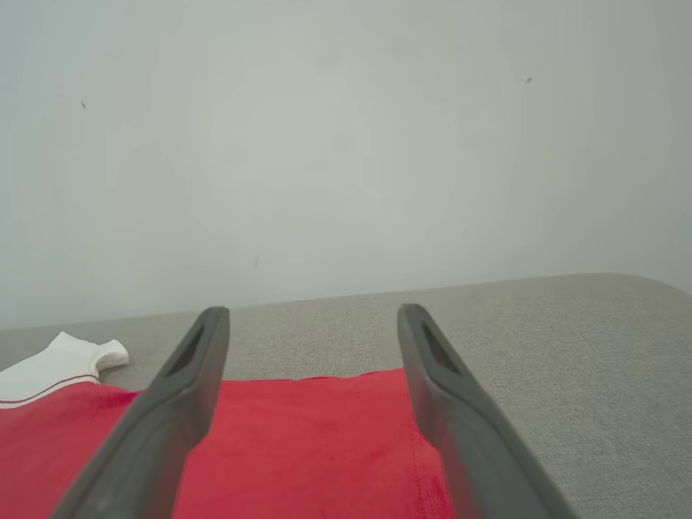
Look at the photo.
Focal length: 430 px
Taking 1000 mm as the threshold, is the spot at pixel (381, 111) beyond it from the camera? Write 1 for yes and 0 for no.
0
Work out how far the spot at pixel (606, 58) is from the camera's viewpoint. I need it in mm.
Close to 544 mm.
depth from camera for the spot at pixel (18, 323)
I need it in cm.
Maybe 67.0 cm.
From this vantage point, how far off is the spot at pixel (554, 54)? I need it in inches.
21.4 in, roughly.
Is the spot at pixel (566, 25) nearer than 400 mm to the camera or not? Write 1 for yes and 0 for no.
0
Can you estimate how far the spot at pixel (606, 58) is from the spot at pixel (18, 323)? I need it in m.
Just about 0.948 m.
